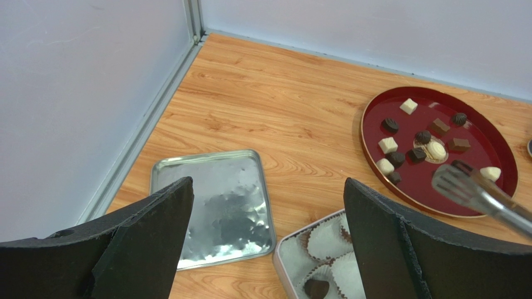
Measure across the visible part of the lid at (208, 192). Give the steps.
Real size ~ 19.0 cm
Edges: (202, 154), (221, 263)
Size in the image = sqrt((221 - 202)**2 + (263 - 154)**2) = 111 px
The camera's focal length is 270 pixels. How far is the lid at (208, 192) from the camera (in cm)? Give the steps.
Distance from the camera = focal length * real size / size in the image = 270 * 19.0 / 111 = 46.2 cm
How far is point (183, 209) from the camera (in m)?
0.132
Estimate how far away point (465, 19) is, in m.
0.549
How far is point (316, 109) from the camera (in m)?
0.573
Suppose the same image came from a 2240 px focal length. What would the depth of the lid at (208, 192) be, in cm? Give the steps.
Distance from the camera = focal length * real size / size in the image = 2240 * 19.0 / 111 = 383.4 cm
